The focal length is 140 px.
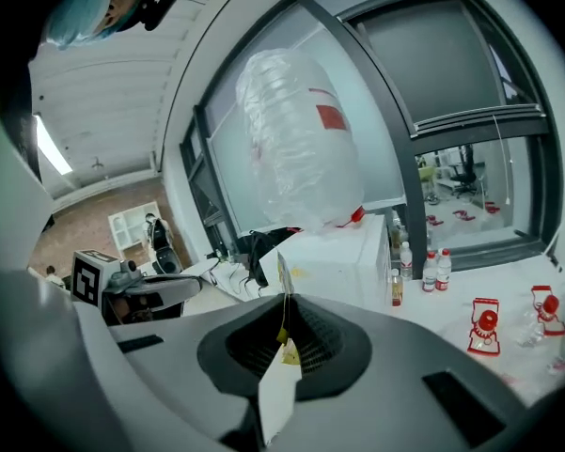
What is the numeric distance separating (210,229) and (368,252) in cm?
272.4

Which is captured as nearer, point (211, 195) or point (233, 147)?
point (233, 147)

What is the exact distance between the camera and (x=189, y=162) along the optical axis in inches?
92.00

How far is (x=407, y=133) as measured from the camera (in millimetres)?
437

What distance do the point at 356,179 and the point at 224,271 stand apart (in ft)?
6.790

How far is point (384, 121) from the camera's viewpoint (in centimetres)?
53.3

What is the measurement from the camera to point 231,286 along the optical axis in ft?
5.392

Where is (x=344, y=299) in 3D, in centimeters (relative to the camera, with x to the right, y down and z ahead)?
(12.7, 15.2, 26.0)

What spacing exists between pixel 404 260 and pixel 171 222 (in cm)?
413.4

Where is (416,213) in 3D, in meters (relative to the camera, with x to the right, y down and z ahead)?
(0.644, -0.057, 0.523)

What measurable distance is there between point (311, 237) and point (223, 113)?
1.825m

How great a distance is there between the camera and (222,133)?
4.670ft

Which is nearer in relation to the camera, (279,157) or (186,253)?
(279,157)

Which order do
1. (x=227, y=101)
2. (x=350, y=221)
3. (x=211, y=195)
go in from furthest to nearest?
(x=211, y=195) > (x=227, y=101) > (x=350, y=221)

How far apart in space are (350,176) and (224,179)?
5.740ft

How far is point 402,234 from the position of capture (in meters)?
0.759

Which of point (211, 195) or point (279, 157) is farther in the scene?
point (211, 195)

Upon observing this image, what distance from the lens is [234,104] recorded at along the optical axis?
1148 millimetres

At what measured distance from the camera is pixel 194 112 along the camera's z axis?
1.510 m

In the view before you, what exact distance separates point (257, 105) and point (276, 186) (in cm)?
19.7

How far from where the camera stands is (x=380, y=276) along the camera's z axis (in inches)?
9.07

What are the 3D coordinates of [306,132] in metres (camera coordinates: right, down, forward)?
(0.046, -0.179, 0.238)

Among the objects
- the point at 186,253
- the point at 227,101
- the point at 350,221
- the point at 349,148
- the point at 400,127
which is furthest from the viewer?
the point at 186,253
